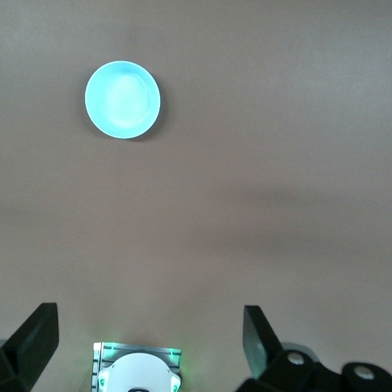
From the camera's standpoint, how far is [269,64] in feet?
1.766

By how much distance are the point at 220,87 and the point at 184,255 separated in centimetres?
31.8

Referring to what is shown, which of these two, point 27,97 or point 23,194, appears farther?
point 23,194

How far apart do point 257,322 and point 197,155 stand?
1.498 ft

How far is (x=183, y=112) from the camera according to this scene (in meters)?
0.550

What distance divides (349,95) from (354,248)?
292 millimetres

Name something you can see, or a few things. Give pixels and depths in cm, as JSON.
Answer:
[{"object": "blue bowl", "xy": [123, 100], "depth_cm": 53.4}]

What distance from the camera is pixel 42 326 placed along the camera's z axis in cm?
12.8

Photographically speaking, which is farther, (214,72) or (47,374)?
(47,374)

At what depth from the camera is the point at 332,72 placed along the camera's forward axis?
548 mm

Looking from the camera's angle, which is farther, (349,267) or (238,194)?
(349,267)

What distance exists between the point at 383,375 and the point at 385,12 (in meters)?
0.606

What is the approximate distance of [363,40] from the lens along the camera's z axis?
21.15 inches

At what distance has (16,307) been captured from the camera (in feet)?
2.048

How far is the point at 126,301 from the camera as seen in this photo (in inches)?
25.13

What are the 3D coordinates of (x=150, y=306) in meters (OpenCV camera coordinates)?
(-0.094, 0.229, 0.645)

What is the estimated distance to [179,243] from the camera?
61.0 centimetres

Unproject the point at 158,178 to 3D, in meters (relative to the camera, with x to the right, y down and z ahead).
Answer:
(-0.069, -0.032, 0.574)
